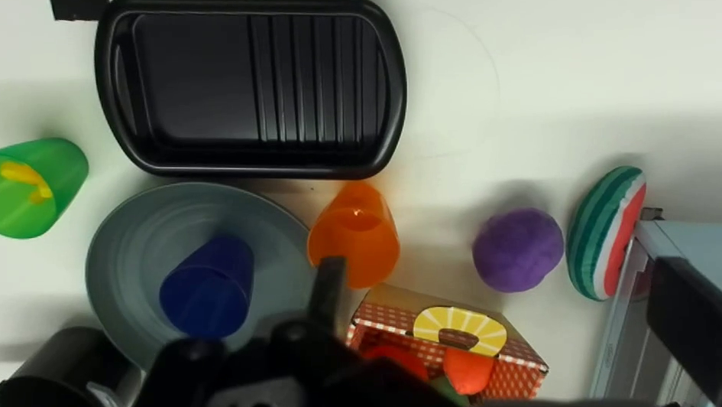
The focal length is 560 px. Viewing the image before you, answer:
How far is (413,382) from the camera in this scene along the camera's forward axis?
9.4 cm

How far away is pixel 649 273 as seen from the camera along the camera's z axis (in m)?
0.459

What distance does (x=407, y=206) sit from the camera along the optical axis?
21.19 inches

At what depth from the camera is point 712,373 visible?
0.413 ft

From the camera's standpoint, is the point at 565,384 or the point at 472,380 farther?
the point at 565,384

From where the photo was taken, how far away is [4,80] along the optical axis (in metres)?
0.516

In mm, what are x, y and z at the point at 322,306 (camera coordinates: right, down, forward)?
(-9, 24, 132)

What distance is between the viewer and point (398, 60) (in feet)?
1.482

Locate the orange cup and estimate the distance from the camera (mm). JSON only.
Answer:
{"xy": [357, 238], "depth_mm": 527}

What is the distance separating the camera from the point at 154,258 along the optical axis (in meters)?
0.577

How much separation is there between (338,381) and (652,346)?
447mm

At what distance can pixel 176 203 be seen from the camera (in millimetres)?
540

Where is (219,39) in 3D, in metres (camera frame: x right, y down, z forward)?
(-0.119, -0.139, 0.481)

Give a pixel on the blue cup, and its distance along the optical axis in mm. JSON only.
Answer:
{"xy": [209, 288], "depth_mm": 482}

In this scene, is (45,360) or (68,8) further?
(45,360)

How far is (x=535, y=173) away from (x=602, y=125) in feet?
0.233

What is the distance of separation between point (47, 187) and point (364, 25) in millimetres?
288

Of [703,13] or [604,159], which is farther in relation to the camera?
[604,159]

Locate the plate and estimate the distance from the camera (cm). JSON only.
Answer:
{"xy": [134, 249], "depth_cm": 56.9}

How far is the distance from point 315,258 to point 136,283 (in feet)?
0.726
